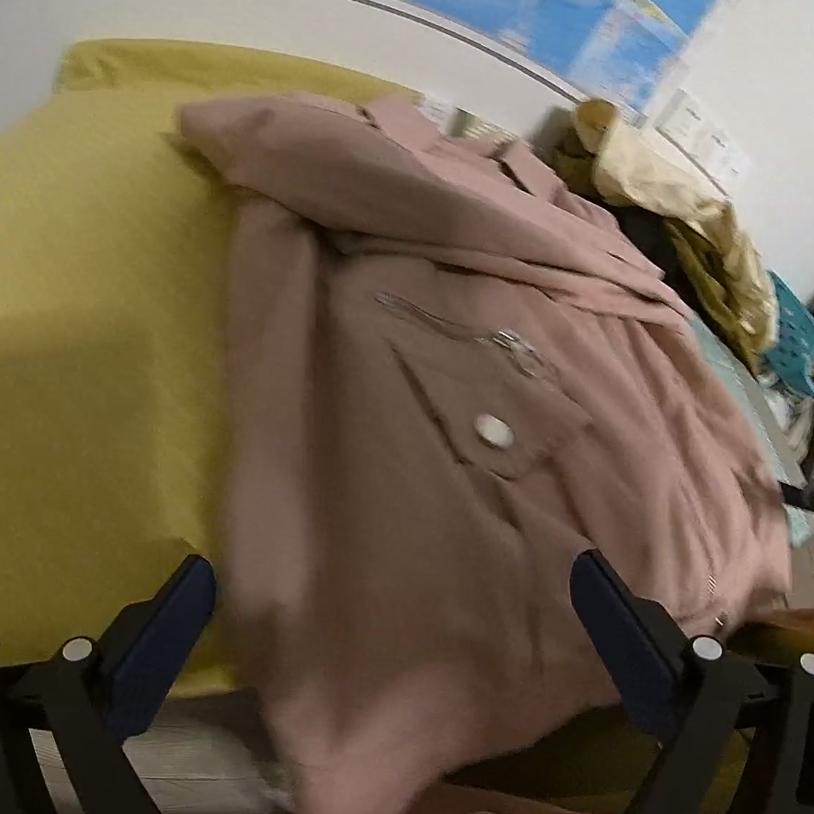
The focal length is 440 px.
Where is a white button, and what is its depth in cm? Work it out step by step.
Position in the image: (492, 433)
Edge pixels: (476, 419), (511, 444)
Span in the image = √((511 - 476)² + (444 - 419)²) = 43 px
Physical span ≈ 1.7 cm
Depth = focal length · physical span / span in the image = 440 · 1.7 / 43 = 17.4 cm
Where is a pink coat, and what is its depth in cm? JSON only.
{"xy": [460, 444], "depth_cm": 15.3}
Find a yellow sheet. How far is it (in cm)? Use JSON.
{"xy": [35, 300], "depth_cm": 12.8}
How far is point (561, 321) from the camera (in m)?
0.22
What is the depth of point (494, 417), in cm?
16.6
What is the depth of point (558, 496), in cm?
16.0
